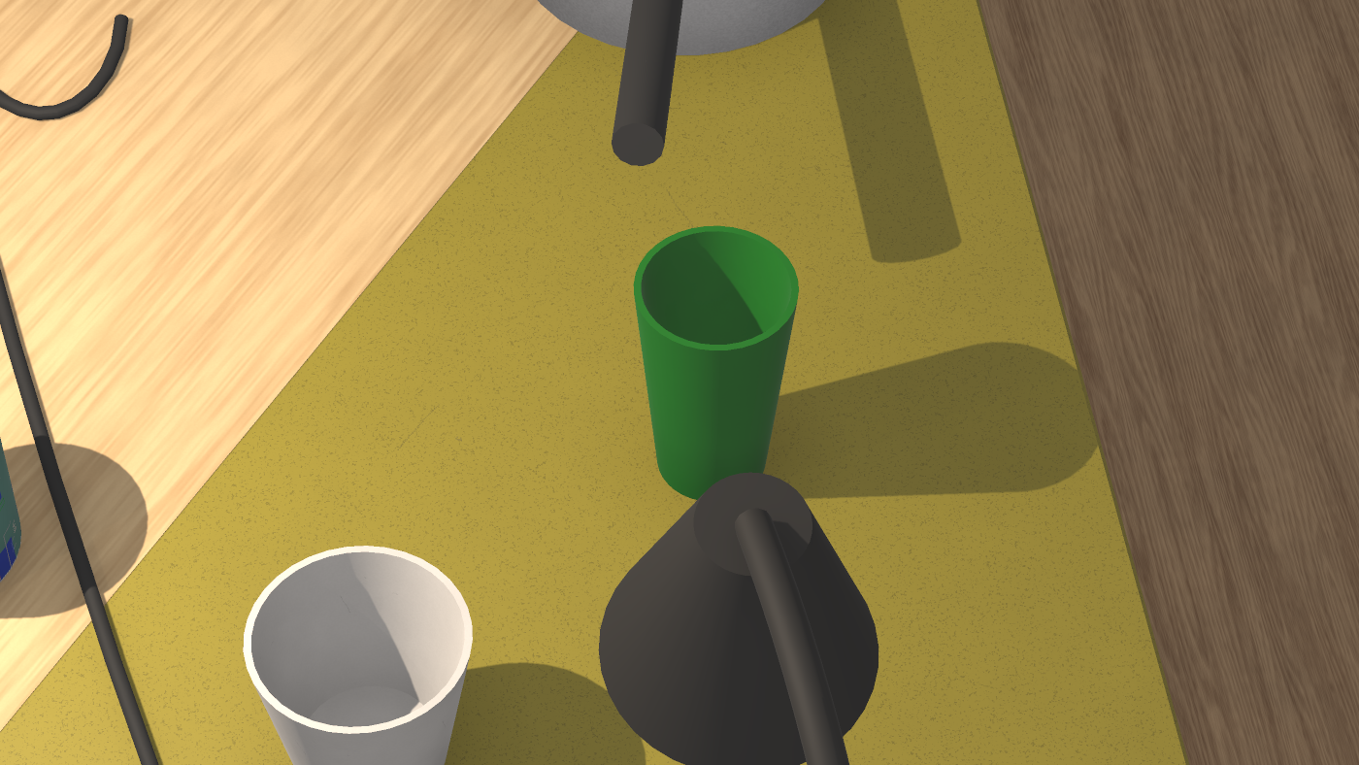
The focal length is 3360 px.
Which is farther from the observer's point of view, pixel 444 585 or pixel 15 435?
pixel 15 435

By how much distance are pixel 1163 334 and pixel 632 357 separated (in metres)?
1.294

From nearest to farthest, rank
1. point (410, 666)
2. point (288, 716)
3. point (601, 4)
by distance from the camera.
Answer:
point (288, 716), point (410, 666), point (601, 4)

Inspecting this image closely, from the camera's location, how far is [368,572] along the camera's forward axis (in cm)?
131.3

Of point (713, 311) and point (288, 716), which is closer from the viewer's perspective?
point (288, 716)

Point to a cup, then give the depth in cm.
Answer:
[713, 383], 134.7 cm

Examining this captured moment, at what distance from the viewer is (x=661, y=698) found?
1.166 meters

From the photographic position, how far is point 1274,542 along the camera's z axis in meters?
2.566

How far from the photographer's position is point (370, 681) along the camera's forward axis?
53.25 inches

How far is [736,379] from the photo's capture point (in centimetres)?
134.6

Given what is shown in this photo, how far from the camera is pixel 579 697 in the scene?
1.357m

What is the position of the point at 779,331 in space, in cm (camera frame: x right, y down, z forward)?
(4.0, -2.0, 133.8)

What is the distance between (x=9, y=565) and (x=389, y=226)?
244 mm

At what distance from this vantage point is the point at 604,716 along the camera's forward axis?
1.351 meters

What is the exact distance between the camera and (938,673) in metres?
1.366

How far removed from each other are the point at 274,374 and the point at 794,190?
254mm

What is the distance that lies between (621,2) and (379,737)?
44.5 centimetres

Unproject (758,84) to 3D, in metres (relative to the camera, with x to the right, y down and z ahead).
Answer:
(0.037, -0.139, 1.577)
